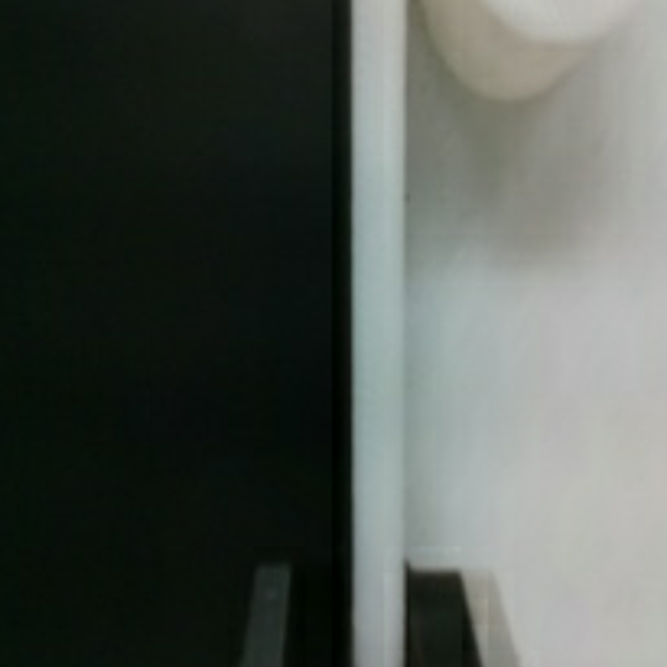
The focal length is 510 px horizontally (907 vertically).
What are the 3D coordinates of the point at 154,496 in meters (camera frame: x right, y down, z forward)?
(-0.035, 0.018, 0.102)

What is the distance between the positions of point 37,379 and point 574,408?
100 millimetres

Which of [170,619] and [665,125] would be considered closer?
[665,125]

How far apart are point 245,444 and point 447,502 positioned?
42 mm

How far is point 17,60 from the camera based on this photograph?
0.322 ft

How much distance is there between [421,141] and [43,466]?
8.0cm

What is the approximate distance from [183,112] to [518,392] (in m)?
0.067

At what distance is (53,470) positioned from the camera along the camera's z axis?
0.101 metres

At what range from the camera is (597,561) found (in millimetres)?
90

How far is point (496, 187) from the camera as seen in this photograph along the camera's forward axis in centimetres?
8.9

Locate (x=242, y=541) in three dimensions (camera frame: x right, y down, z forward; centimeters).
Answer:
(-1.9, 2.5, 10.9)

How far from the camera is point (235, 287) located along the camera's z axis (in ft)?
0.349

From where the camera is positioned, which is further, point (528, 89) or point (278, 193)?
point (278, 193)

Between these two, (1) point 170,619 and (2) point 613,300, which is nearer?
(2) point 613,300

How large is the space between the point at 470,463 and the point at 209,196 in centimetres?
5.5

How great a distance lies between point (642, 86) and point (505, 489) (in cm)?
4.5

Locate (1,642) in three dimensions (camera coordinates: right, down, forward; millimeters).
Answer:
(-67, 35, 104)

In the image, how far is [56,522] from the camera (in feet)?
0.334

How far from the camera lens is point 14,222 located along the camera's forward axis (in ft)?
0.328

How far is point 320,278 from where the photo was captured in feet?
0.344

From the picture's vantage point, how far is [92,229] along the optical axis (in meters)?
0.098
